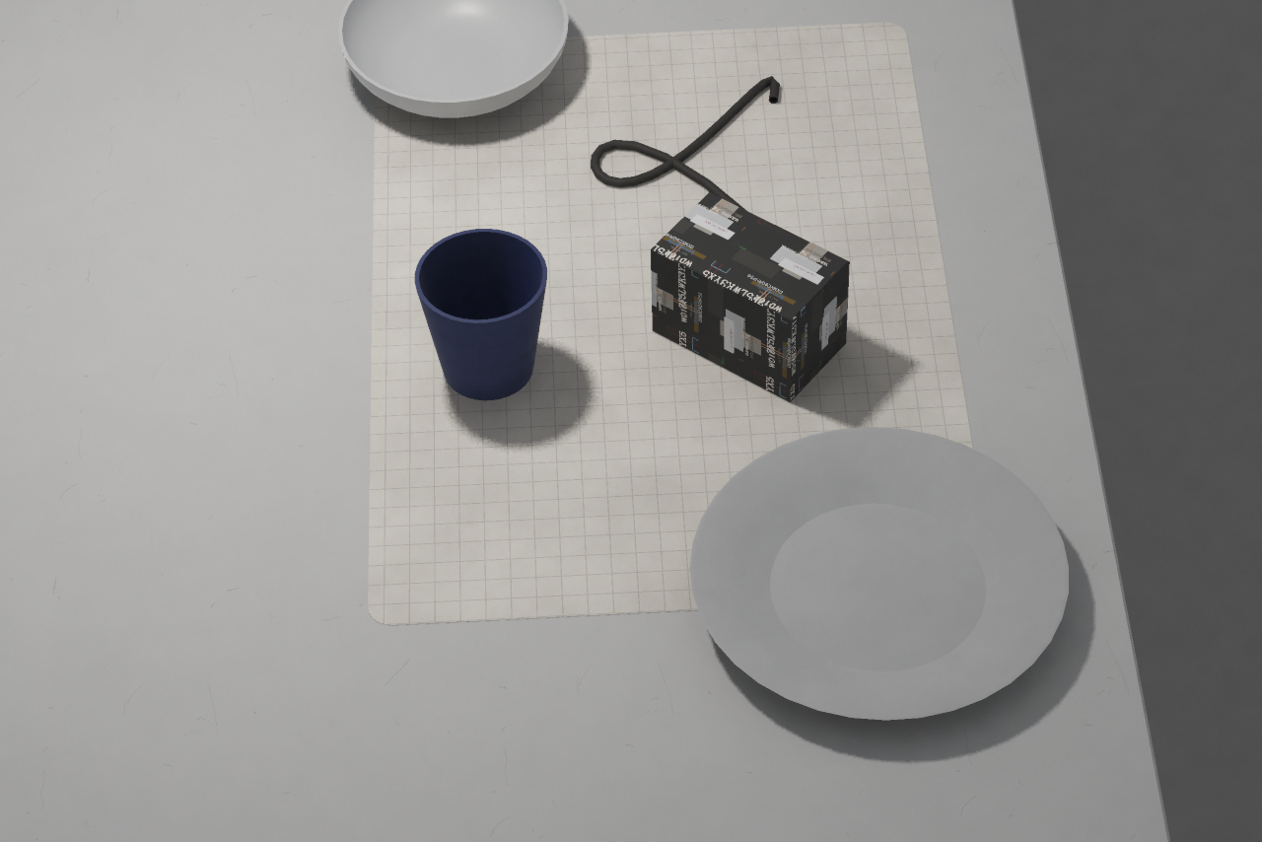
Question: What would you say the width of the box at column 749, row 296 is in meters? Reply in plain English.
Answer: The physical width of the box at column 749, row 296 comes out to 0.10 metres.

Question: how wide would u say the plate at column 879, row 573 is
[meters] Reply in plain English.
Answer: The plate at column 879, row 573 is roughly 0.24 metres across.

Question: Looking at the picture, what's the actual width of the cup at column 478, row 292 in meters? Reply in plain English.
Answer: For the cup at column 478, row 292, the width is 0.08 metres.

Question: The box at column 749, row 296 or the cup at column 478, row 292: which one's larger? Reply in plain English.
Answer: Comparing the real dimensions of the box at column 749, row 296 and the cup at column 478, row 292, the bigger is the box.

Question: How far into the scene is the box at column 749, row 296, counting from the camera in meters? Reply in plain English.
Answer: The box at column 749, row 296 sits 2.04 metres from the camera.

